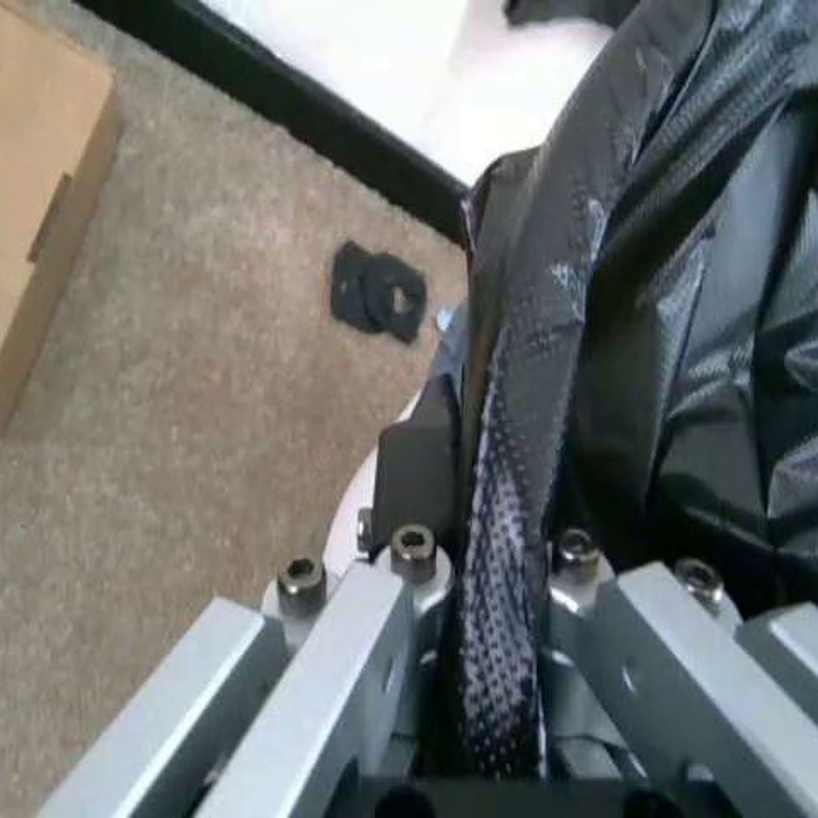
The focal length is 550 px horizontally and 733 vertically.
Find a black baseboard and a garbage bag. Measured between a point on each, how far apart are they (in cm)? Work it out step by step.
Black baseboard: pixel (331, 132), depth ≈ 47.4 cm
Garbage bag: pixel (685, 171), depth ≈ 13.5 cm
Difference in the image plane ≈ 19.4 cm
Depth difference = 47.4 - 13.5 = 33.9 cm
Total distance = √(difference in the image plane² + depth difference²) = √(19.4² + 33.9²) = 39.1 cm
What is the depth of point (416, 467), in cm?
11.2
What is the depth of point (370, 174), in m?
0.498
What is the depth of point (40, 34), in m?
0.343
